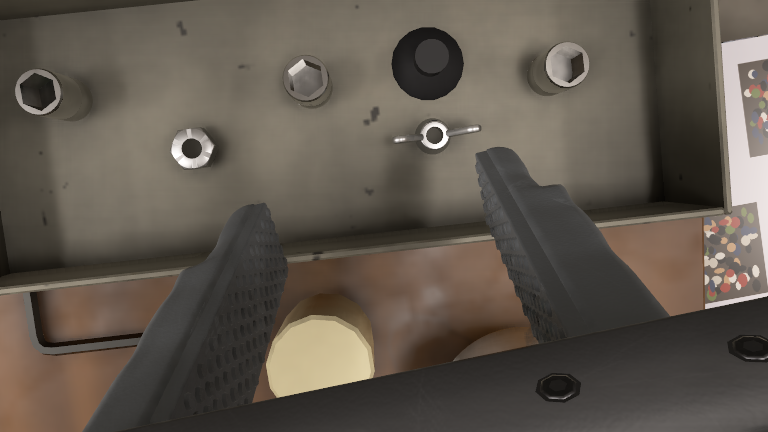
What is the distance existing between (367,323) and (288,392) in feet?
0.16

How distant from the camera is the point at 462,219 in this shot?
27.6 cm

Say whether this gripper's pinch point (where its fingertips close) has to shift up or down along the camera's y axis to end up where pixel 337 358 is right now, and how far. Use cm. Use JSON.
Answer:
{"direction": "down", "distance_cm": 5.5}

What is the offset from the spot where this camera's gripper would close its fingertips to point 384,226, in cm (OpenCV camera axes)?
(0.2, 0.5, 8.9)

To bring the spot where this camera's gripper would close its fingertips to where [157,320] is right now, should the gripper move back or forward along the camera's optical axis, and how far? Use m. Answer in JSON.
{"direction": "back", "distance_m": 0.058}

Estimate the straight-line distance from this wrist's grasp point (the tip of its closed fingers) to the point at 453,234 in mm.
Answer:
60

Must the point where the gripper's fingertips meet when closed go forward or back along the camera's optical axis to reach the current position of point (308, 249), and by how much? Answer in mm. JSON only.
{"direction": "forward", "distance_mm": 54}

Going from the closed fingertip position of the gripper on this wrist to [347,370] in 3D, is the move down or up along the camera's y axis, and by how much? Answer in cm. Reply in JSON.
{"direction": "down", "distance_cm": 6.0}

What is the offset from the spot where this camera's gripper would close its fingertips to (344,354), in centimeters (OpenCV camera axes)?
(-1.3, 5.4, 5.0)

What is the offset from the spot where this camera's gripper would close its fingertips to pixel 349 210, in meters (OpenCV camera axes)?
(-0.014, -0.002, 0.088)

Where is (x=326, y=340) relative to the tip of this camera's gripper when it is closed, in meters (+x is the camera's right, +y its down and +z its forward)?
(-0.020, 0.048, 0.049)

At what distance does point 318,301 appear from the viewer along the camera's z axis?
0.26 metres

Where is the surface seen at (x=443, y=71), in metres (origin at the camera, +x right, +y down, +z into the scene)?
(0.025, -0.062, 0.262)

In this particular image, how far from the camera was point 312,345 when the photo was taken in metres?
0.23

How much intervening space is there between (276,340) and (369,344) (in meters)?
0.04

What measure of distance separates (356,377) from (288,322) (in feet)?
0.11

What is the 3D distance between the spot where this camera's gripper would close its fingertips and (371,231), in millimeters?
89

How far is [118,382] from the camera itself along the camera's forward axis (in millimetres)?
109

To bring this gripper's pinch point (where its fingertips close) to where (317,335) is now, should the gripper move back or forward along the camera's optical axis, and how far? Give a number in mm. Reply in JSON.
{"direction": "forward", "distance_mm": 49}

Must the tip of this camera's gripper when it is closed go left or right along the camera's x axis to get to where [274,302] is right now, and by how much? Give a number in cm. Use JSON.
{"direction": "left", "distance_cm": 2.8}
